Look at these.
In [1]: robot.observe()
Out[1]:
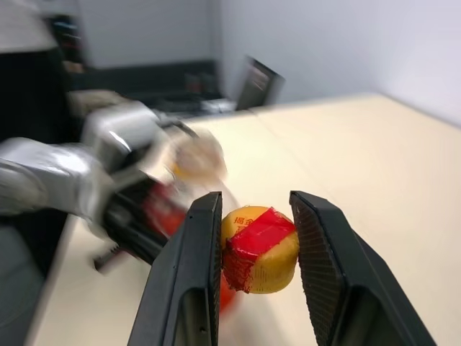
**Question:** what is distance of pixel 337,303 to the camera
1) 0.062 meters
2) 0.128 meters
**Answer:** 1

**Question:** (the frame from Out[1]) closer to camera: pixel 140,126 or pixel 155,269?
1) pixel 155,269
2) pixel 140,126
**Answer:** 1

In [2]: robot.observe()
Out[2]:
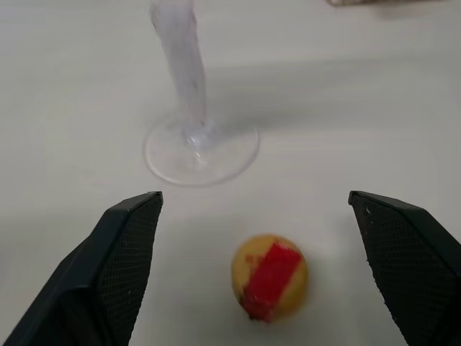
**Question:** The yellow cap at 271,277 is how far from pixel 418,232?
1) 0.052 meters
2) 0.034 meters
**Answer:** 1

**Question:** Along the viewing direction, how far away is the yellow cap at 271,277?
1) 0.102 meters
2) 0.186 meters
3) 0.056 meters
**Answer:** 1

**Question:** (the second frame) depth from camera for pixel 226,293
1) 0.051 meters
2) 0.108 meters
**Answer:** 2

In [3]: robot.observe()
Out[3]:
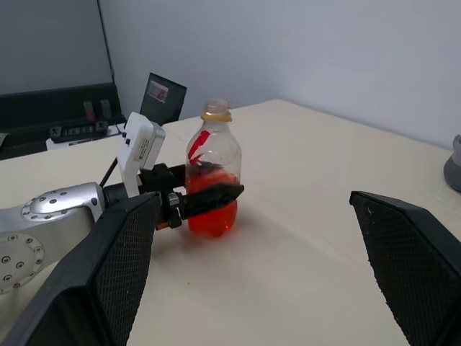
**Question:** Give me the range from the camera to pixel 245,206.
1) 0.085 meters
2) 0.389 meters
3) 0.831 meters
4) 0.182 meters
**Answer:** 2

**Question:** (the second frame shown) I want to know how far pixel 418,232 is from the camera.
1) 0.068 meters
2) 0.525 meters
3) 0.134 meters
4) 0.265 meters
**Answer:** 1

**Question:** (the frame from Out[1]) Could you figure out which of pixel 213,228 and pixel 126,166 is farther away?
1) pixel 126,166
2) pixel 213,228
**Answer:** 1

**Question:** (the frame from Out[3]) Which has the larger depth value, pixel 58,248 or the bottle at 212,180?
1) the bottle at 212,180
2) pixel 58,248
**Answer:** 1

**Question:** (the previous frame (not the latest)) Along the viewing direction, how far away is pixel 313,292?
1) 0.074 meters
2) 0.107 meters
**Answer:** 2

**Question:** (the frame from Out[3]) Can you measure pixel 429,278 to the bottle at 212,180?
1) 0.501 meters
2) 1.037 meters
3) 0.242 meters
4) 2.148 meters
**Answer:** 3

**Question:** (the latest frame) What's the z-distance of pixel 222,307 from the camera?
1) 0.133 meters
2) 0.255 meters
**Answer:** 2

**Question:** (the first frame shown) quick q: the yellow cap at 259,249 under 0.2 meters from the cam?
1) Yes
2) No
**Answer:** 1

